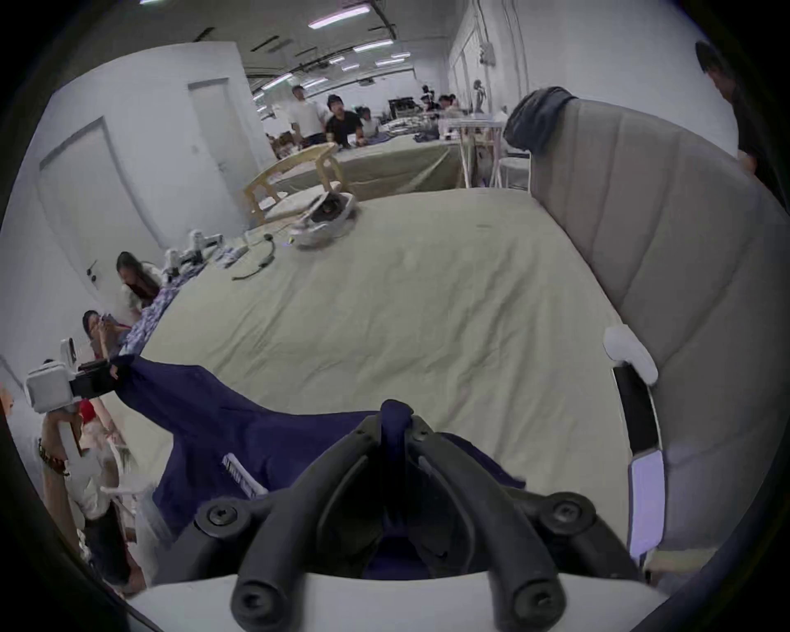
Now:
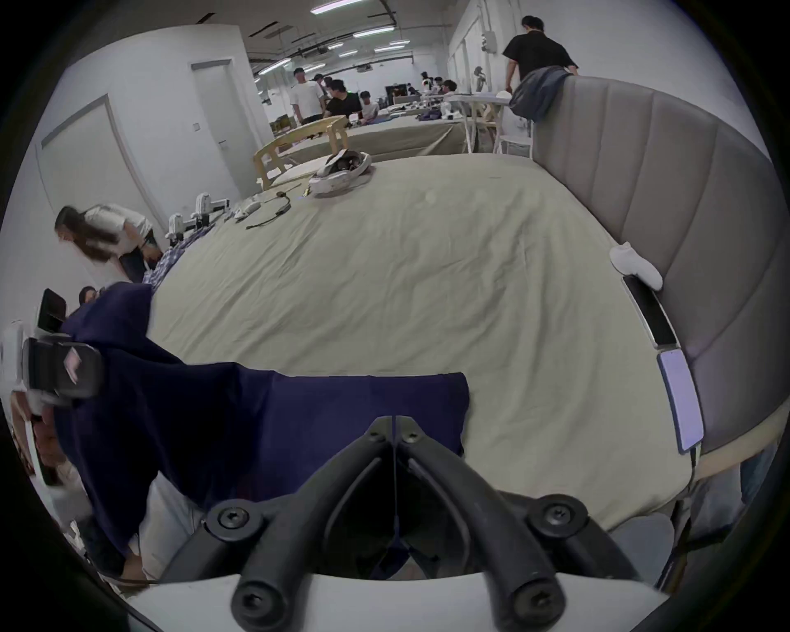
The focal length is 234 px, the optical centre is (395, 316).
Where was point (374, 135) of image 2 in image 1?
[371, 159]
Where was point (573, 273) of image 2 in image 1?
[553, 370]
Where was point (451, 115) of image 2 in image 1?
[449, 135]
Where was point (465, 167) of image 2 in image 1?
[454, 210]
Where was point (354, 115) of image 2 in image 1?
[352, 135]
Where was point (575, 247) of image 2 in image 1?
[563, 329]
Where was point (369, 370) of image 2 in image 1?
hidden
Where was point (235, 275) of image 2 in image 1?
[219, 340]
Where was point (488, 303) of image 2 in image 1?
[447, 417]
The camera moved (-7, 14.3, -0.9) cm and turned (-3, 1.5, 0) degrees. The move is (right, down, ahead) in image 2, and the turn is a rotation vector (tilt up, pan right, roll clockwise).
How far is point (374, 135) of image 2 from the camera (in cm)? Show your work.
In image 1: (371, 159)
Lens distortion: too large to triangulate
Depth ≈ 155.9 cm
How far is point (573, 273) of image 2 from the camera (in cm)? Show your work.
In image 1: (553, 370)
Lens distortion: too large to triangulate
Depth ≈ 32.6 cm
